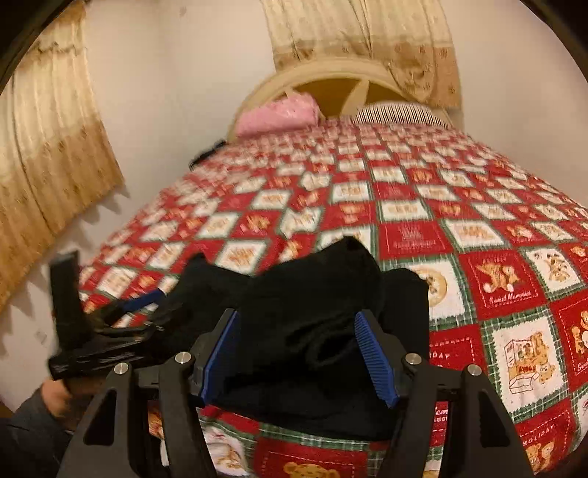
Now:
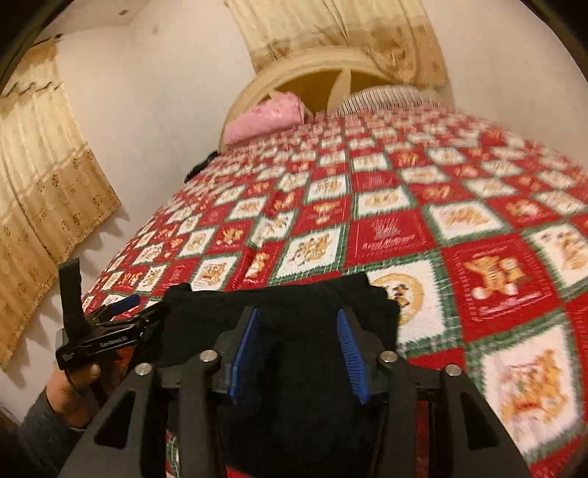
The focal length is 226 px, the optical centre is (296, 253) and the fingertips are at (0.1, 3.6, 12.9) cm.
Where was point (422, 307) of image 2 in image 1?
[447, 294]
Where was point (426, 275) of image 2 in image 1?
[448, 271]
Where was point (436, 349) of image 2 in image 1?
[459, 324]
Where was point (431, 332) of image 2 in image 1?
[455, 312]
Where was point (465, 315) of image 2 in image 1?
[479, 302]
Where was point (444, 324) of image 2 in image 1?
[464, 307]
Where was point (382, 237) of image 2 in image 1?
[409, 239]
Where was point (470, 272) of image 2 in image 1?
[481, 273]
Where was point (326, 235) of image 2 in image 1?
[357, 233]
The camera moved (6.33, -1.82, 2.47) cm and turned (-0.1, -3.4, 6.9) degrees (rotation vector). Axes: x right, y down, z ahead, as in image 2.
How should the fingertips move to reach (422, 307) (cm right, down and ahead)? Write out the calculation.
Match in image 1: (447, 294)
Lens distortion: too large to triangulate
Depth by eye ≈ 14.1 cm
Right of the camera ≈ 9.0 cm
Down from the camera ≈ 3.9 cm
From the fingertips = (right, down, depth) - fingertips = (9.0, 3.9, 14.1) - (0.1, 3.6, 12.9) = (8.9, 0.3, 1.2) cm
Between the fingers? no
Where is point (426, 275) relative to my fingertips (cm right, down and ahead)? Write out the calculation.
Match in image 1: (448, 271)
Lens distortion: too large to triangulate
Depth by eye ≈ 15.9 cm
Right of the camera ≈ 10.4 cm
Down from the camera ≈ 1.7 cm
From the fingertips = (right, down, depth) - fingertips = (10.4, 1.7, 15.9) - (0.1, 3.6, 12.9) = (10.3, -1.9, 3.0) cm
Between the fingers? no
